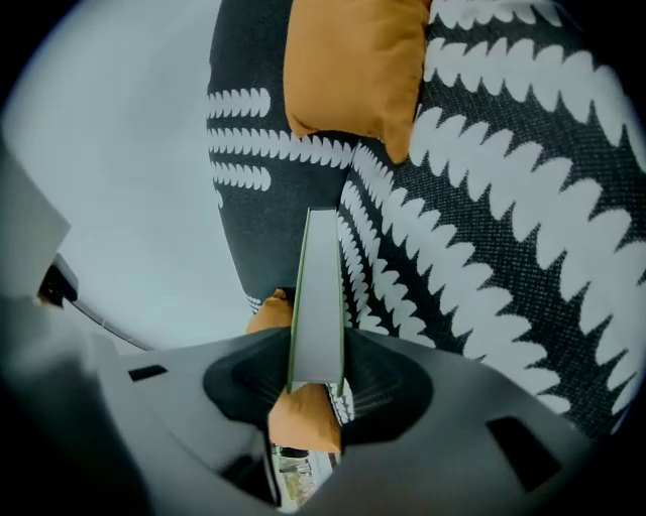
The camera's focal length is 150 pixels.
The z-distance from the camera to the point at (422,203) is 9.6 centimetres.
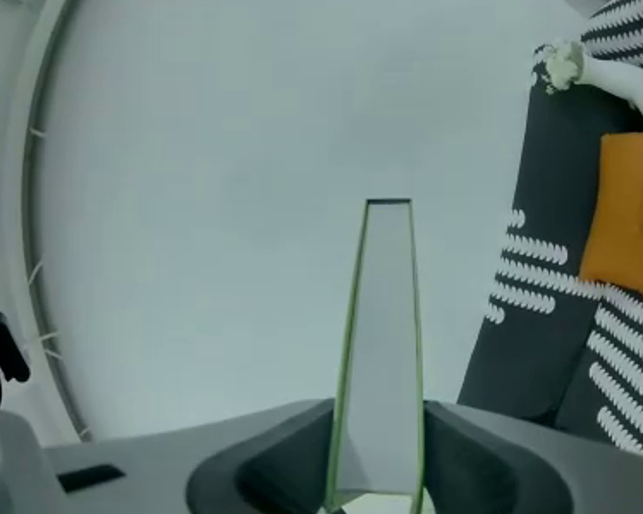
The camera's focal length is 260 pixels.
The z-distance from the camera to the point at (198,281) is 84.3 centimetres.
